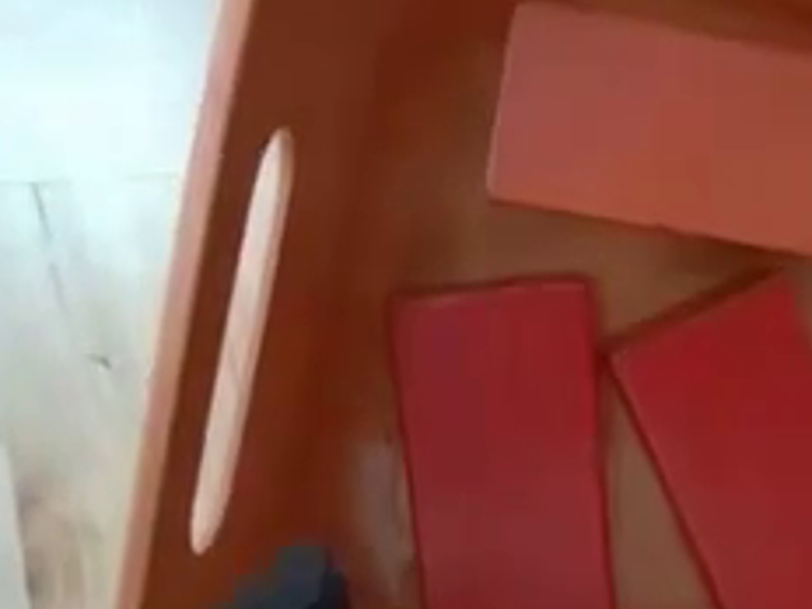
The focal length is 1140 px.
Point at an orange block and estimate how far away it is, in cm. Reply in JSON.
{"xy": [677, 131], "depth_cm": 17.1}
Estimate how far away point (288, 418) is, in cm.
16.5
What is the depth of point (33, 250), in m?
0.18
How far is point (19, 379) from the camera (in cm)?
18.4
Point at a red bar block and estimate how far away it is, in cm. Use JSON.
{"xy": [491, 341], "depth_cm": 17.9}
